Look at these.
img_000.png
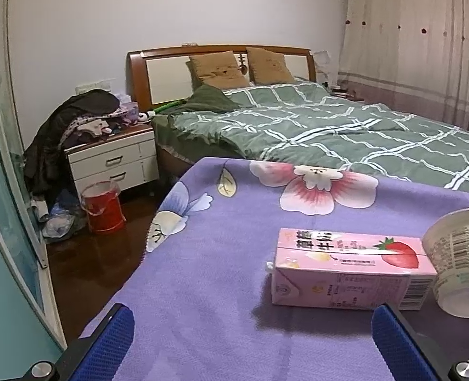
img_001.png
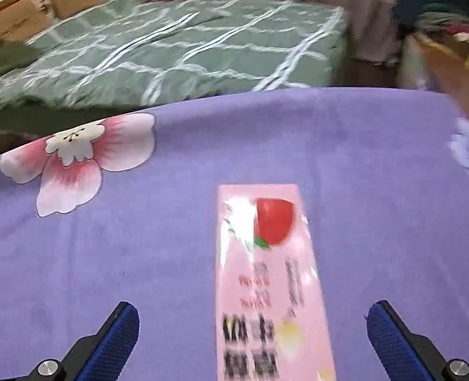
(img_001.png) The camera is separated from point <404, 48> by 6 feet.
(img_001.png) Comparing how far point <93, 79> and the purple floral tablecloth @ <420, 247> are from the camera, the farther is point <93, 79>.
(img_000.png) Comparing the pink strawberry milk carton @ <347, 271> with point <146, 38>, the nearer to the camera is the pink strawberry milk carton @ <347, 271>.
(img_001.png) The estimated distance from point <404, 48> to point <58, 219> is 8 feet.
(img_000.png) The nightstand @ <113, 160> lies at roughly 6 feet from the camera.
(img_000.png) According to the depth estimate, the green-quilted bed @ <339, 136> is 4 feet from the camera.
